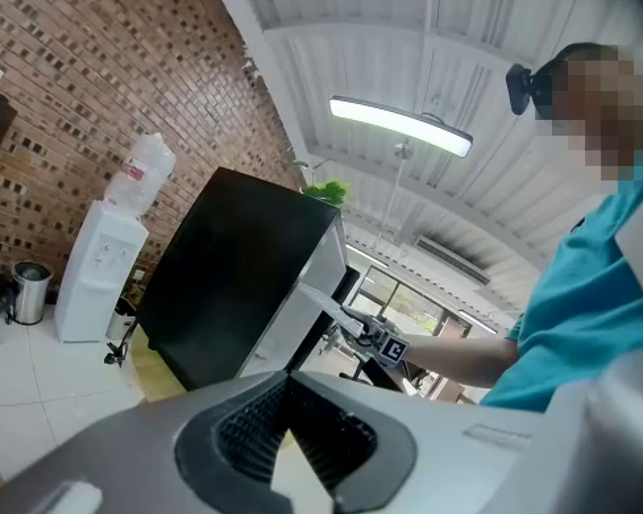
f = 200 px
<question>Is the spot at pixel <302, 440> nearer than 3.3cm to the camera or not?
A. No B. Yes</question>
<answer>A.</answer>
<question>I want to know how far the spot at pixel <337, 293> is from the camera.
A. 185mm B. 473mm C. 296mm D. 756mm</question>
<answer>D.</answer>
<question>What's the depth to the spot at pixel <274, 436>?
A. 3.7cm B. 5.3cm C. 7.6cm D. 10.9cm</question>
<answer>C.</answer>
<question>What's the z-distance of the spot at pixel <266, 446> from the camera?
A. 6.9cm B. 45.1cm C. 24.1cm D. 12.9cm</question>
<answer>A.</answer>
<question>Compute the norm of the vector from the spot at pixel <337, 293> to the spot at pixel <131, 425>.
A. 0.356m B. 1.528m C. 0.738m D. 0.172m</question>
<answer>C.</answer>
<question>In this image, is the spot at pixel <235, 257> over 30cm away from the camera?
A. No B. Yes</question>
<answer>B.</answer>
